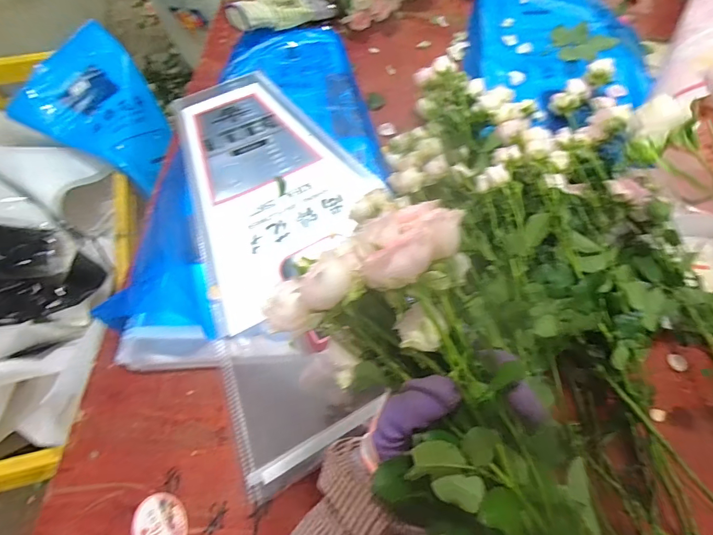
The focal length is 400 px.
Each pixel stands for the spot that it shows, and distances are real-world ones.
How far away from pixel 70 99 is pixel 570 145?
1.176 metres

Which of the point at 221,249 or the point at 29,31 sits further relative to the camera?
the point at 29,31

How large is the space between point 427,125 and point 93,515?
68.0 cm

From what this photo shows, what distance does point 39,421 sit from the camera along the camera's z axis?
2.318 feet

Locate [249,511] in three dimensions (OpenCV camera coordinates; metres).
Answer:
(-0.123, 0.279, 0.468)

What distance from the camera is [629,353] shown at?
0.489 metres

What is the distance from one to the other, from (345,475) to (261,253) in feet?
1.115

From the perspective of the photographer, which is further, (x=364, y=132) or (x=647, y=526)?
(x=364, y=132)

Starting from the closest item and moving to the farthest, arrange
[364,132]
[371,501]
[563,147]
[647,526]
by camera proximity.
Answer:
1. [371,501]
2. [647,526]
3. [563,147]
4. [364,132]

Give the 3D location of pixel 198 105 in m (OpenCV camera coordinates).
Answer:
(-0.256, -0.263, 0.643)

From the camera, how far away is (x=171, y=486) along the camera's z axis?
472mm

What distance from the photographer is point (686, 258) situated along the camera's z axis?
0.560 meters

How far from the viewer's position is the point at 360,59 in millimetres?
745

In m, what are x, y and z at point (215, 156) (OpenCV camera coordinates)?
(-0.216, -0.171, 0.610)

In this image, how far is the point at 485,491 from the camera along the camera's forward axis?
0.867 feet

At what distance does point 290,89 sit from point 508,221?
419mm

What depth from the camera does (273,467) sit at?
47.8cm

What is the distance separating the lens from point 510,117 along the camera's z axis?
557 mm

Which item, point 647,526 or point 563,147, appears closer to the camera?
point 647,526

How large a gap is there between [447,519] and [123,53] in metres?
1.272

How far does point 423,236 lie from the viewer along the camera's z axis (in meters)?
0.225

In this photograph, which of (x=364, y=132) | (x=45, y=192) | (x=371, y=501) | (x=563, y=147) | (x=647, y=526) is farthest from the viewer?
(x=45, y=192)

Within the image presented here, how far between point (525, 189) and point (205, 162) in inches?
18.51
